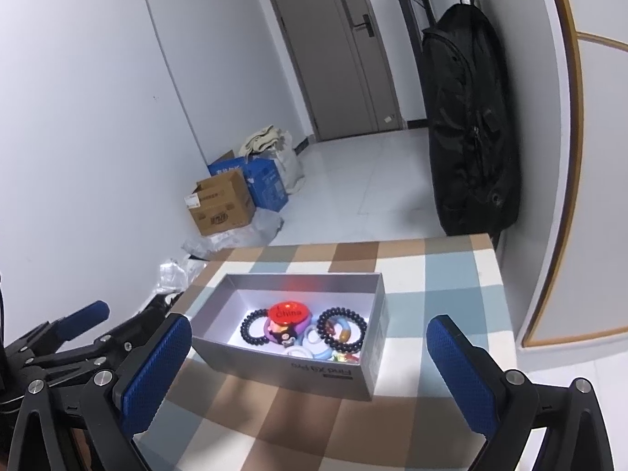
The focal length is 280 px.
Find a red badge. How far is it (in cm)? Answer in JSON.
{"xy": [286, 313], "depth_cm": 28.1}
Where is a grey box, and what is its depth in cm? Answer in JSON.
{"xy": [237, 295], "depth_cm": 33.0}
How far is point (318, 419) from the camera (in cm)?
20.0
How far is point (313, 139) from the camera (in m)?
2.64
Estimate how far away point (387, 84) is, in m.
2.12
